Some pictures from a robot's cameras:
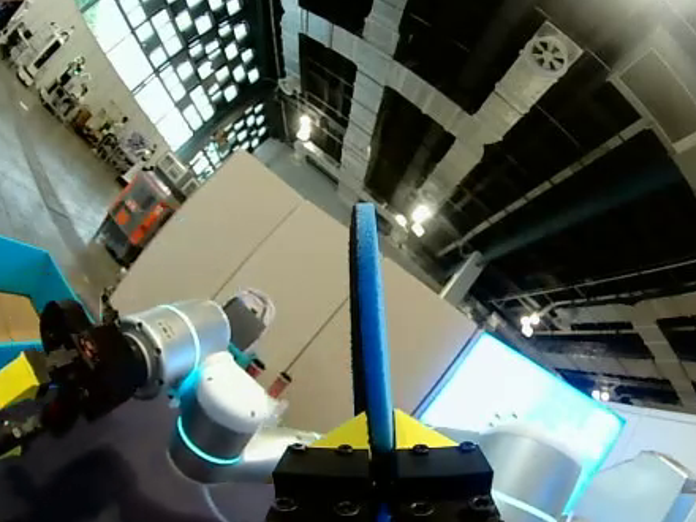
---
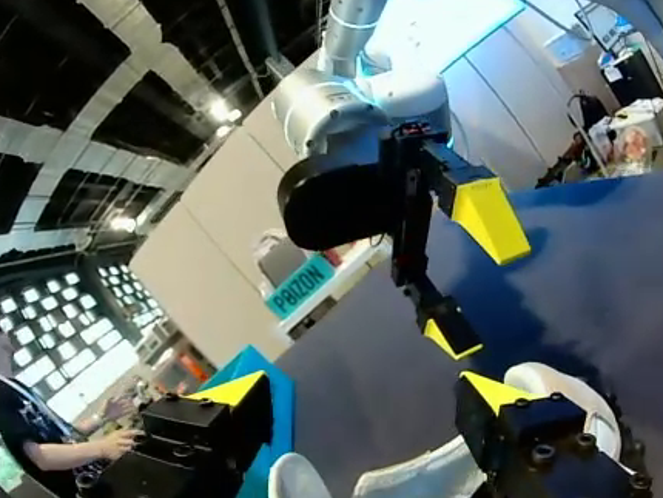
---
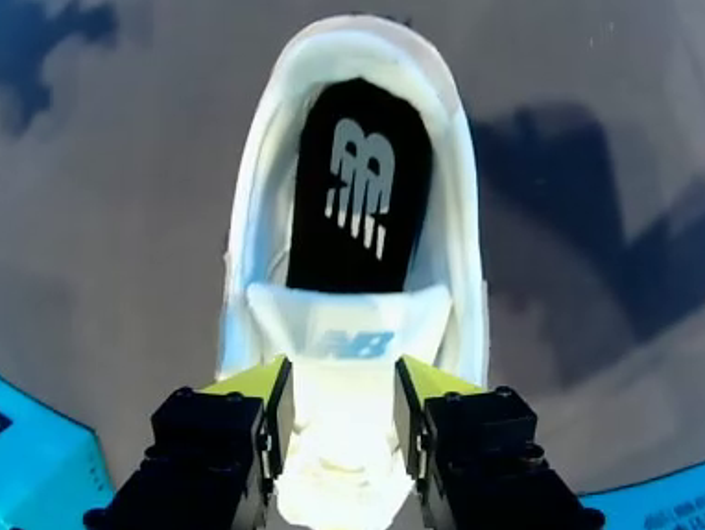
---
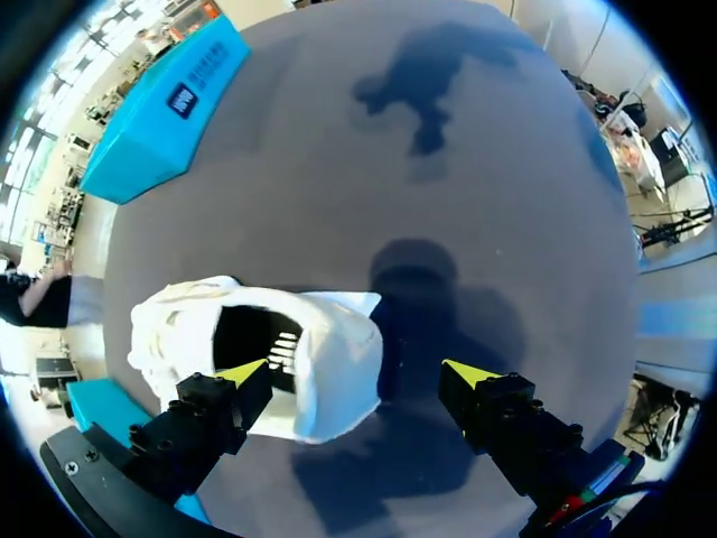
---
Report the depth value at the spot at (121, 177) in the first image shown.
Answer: I'd estimate 6.31 m.
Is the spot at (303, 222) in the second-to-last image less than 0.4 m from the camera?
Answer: Yes
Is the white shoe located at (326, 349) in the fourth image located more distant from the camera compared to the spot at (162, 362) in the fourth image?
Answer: No
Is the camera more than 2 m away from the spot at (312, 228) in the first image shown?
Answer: Yes
